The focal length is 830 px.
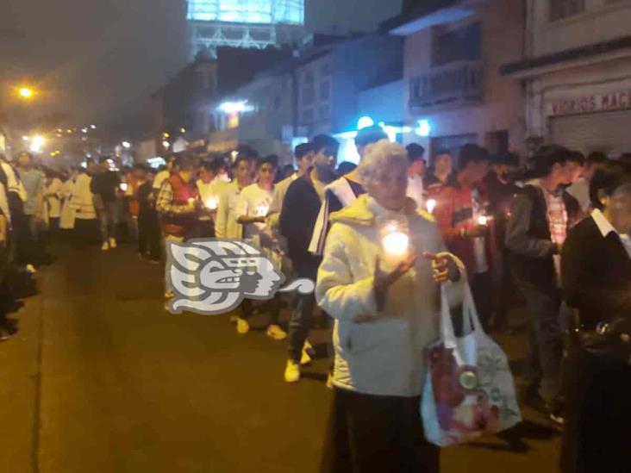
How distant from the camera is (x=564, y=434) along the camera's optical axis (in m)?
4.43

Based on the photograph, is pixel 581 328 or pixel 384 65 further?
pixel 384 65

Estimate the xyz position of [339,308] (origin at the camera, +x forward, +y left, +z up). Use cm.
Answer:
(356, -10, -31)

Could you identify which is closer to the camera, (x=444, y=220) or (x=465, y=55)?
(x=444, y=220)

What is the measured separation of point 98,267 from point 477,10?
9.80 meters

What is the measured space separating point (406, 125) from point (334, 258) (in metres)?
18.9

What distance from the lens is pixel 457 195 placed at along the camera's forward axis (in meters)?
6.77

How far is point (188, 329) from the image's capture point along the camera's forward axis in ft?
31.4

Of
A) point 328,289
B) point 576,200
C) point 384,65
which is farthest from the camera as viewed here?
point 384,65

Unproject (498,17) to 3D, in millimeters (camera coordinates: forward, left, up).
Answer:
(17453, -3855, 4607)

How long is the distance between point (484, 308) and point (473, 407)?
3.90 metres

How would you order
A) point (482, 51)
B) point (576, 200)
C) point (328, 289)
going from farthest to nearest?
point (482, 51), point (576, 200), point (328, 289)

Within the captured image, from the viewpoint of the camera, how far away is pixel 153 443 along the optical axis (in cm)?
580

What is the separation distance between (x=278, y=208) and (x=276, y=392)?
2135 millimetres

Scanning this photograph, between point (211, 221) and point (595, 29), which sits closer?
point (211, 221)

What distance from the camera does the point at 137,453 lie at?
5613mm

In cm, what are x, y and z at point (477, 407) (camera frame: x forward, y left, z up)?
(347, -68, -72)

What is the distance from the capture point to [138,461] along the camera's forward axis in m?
5.48

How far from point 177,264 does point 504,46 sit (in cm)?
966

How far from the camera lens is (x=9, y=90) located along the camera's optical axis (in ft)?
97.9

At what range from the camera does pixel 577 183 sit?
831 cm

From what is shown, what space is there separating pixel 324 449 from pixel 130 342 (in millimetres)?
5319

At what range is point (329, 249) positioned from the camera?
3699 mm
